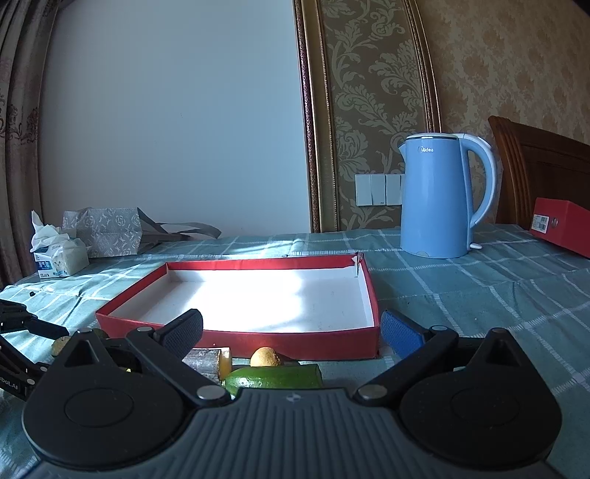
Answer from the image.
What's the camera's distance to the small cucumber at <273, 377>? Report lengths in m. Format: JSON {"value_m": 0.178}
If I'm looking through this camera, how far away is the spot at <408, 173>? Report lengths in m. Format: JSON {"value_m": 0.499}
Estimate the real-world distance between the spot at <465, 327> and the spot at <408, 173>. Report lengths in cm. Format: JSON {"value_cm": 34.3}
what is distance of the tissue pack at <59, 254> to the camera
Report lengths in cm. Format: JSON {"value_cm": 46.9}
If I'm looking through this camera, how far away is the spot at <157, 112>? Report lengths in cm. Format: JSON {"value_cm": 79.9}
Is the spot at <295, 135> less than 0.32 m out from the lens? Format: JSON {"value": false}
